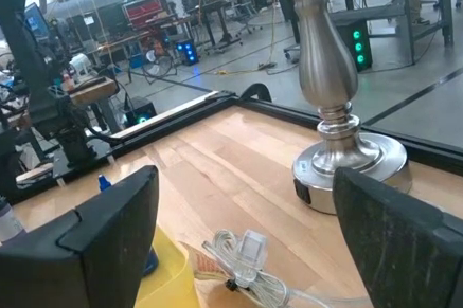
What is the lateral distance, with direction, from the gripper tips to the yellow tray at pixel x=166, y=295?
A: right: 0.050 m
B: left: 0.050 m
B
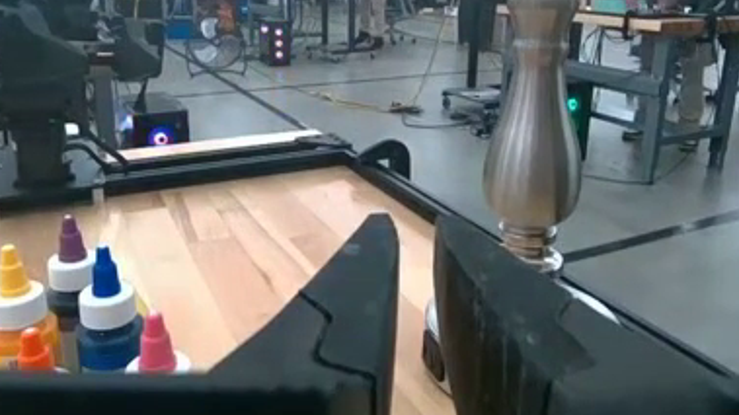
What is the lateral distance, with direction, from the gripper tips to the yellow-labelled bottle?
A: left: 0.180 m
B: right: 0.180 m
A
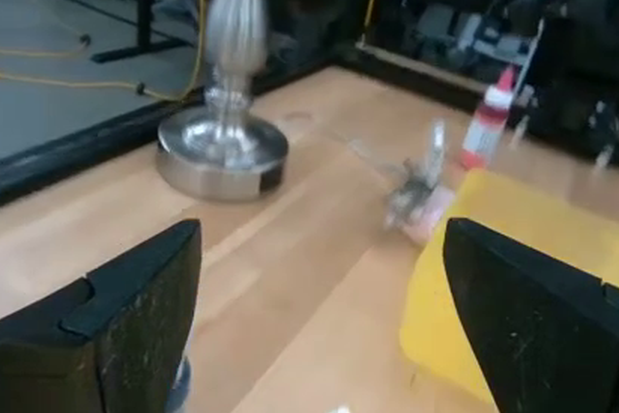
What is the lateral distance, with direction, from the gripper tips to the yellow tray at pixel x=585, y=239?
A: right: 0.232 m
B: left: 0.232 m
A
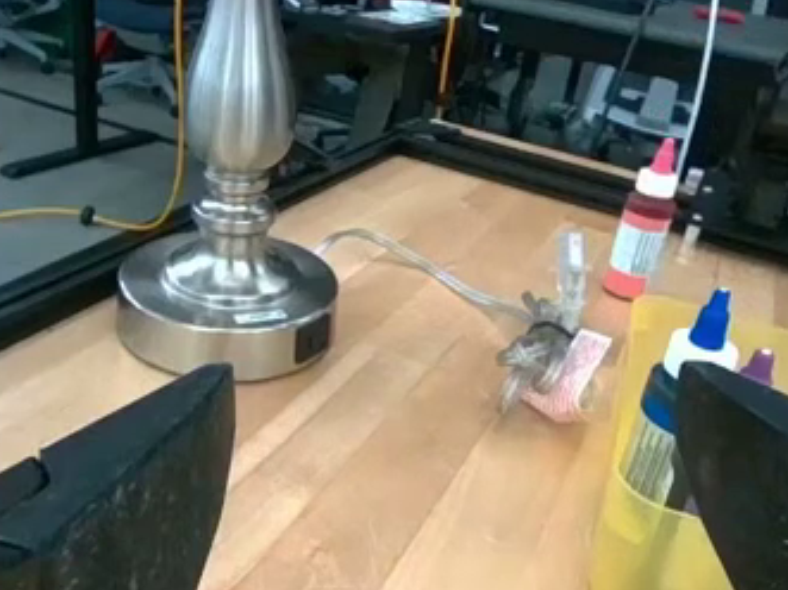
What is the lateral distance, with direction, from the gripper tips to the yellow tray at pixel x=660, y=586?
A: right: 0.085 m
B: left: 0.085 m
A
